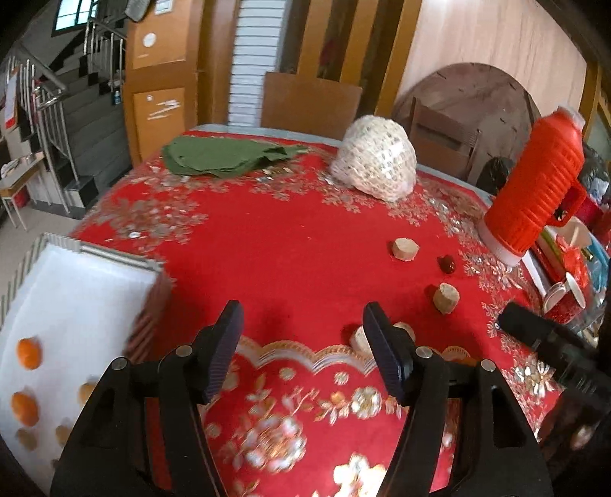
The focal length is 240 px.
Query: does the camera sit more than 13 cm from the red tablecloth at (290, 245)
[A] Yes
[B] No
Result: [A]
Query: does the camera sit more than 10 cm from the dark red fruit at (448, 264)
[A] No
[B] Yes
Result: [B]
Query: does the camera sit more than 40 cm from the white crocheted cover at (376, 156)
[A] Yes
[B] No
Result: [B]
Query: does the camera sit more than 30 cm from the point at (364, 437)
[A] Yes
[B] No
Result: [B]
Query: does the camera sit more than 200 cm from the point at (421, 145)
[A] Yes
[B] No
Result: [B]
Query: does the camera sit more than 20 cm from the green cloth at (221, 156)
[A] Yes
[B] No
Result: [A]
